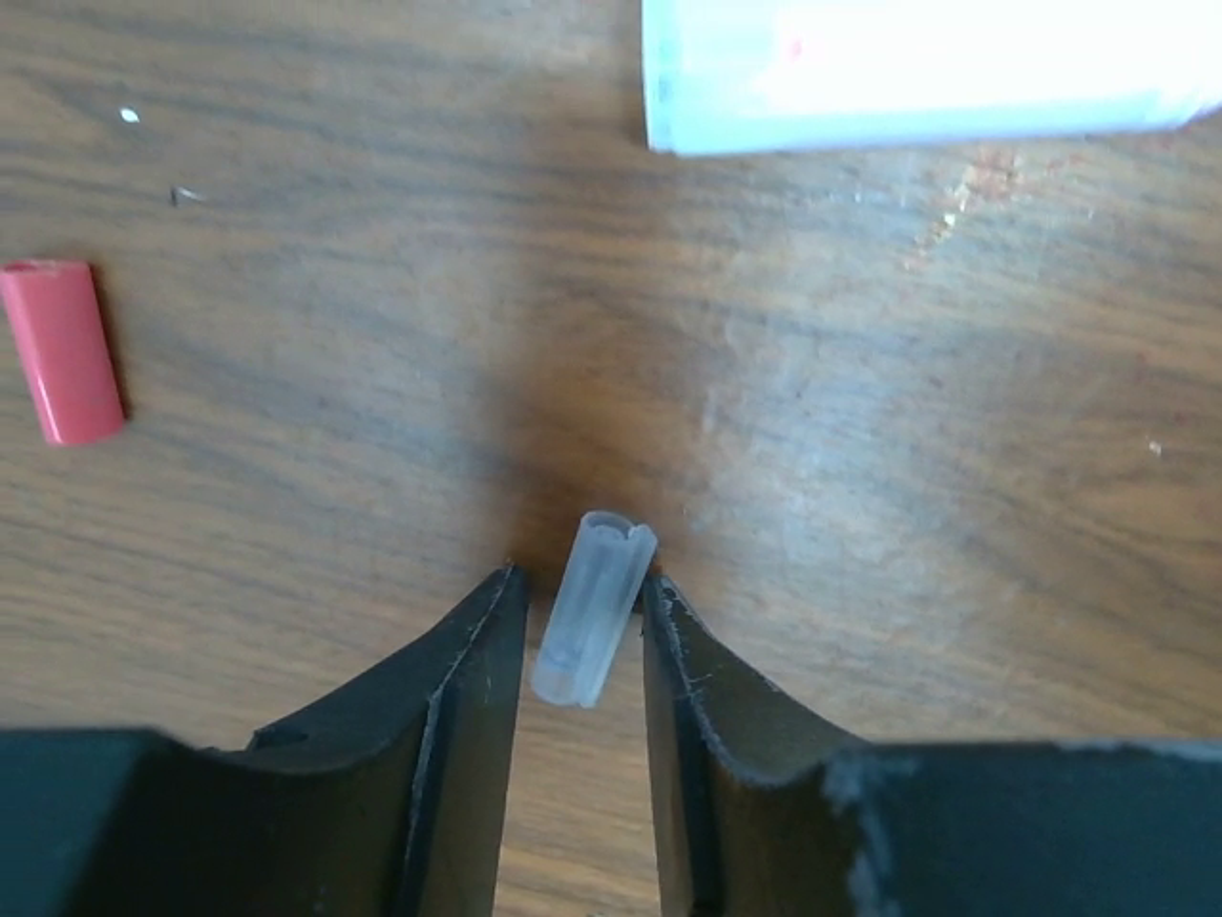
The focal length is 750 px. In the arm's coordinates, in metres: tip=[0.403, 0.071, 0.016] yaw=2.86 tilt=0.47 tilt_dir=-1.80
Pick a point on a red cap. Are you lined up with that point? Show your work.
Red cap: at (48, 295)
Where the gripper would land: (582, 587)
Offset right in the picture ~ -0.086 m
Offset up in the picture ~ 0.059 m
Picture right, in the arm's axes = (cos(yaw), sin(yaw)) = (cos(2.86), sin(2.86)) = (-0.961, 0.278)
Picture up, in the arm's axes = (-sin(yaw), cos(yaw)) = (-0.278, -0.961)
Move = offset right * picture right + offset up * picture up = -0.086 * (-0.961, 0.278) + 0.059 * (-0.278, -0.961) = (0.066, -0.081) m
Target = tip + move = (0.403, 0.071) + (0.066, -0.081) = (0.469, -0.010) m
Length of the move = sqrt(0.066**2 + (-0.081)**2) = 0.104 m
Lined up (within 0.02 m)? 0.104 >= 0.02, so no
